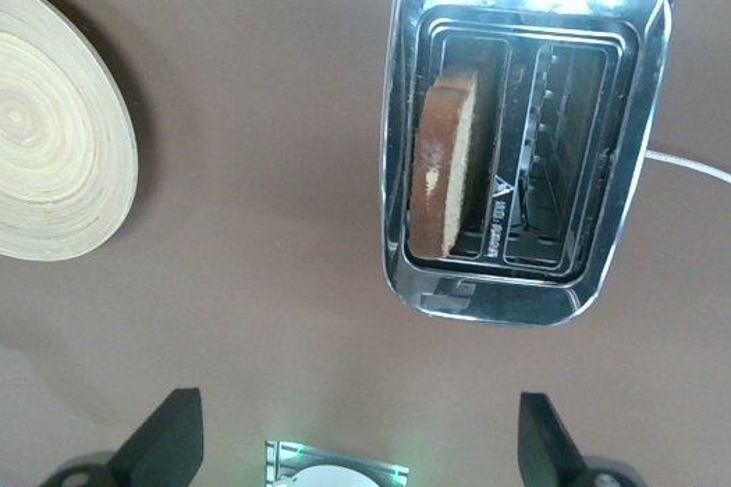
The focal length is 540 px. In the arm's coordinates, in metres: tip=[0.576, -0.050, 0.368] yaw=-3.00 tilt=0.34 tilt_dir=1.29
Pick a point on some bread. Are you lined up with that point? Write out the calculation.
Bread: at (449, 121)
Where the gripper would land: (415, 215)
Gap right in the image ≈ 0.016 m
Gap up in the image ≈ 0.050 m
Image right, in the arm's axes = (cos(yaw), sin(yaw)) = (cos(-3.00), sin(-3.00)) = (-0.990, -0.141)
Image up, in the arm's axes = (-sin(yaw), cos(yaw)) = (0.141, -0.990)
Move = gap right · image right + gap up · image up = 0.016 · (-0.990, -0.141) + 0.050 · (0.141, -0.990) = (-0.009, -0.052) m
New position = tip + move = (0.576, -0.050) + (-0.009, -0.052) = (0.567, -0.102) m
Length of the move = √((-0.009)² + (-0.052)²) = 0.053 m
Lined up (within 0.02 m)? 0.053 ≥ 0.02, so no
